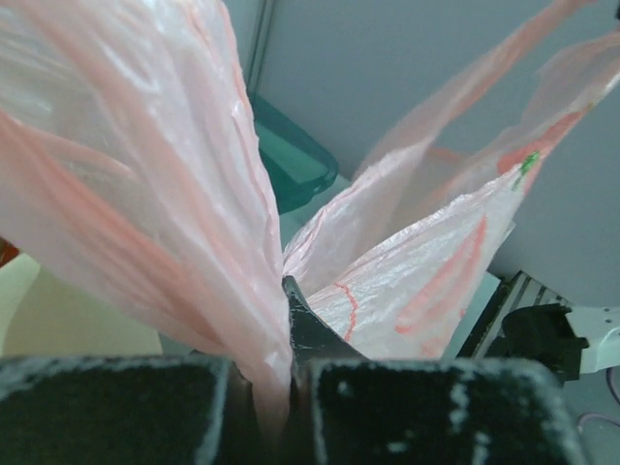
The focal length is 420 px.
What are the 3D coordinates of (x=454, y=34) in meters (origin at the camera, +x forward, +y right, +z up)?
(0.736, 0.250, 0.344)

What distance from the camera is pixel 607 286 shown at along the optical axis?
2.454ft

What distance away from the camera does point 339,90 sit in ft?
2.970

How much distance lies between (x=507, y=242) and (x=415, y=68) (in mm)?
374

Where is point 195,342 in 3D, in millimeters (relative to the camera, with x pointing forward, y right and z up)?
(80, -22, -21)

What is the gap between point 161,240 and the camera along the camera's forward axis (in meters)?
0.071

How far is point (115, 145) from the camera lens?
6.6 cm

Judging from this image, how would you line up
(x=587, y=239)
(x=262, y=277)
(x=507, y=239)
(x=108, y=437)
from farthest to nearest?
1. (x=507, y=239)
2. (x=587, y=239)
3. (x=262, y=277)
4. (x=108, y=437)

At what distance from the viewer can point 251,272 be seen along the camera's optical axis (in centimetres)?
8.3

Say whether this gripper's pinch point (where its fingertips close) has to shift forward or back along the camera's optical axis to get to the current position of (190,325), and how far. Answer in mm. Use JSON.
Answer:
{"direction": "back", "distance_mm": 71}

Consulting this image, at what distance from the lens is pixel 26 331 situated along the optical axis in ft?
0.817

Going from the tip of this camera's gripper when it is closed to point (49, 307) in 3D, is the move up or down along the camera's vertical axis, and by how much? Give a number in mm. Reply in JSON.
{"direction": "down", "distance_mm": 29}

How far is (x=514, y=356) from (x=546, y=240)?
0.349 meters

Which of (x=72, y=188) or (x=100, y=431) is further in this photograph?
(x=72, y=188)

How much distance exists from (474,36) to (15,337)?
77.2 centimetres

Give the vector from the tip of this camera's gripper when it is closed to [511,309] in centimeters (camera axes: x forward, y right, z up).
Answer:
(58.7, 35.5, -11.3)

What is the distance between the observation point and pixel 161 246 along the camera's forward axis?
0.234 ft

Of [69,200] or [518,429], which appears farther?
[69,200]

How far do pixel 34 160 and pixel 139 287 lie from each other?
0.088 feet

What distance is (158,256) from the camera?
7.2 cm

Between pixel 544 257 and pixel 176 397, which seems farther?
pixel 544 257

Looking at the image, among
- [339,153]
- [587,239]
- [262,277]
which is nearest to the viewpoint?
[262,277]

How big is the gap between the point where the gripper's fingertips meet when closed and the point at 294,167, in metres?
0.714

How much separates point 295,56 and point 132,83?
0.946 metres

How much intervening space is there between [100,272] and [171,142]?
0.026m

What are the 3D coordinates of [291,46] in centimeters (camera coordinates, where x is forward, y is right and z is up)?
(93.0, -4.3, 41.8)

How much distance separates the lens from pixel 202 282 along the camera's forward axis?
0.245 feet
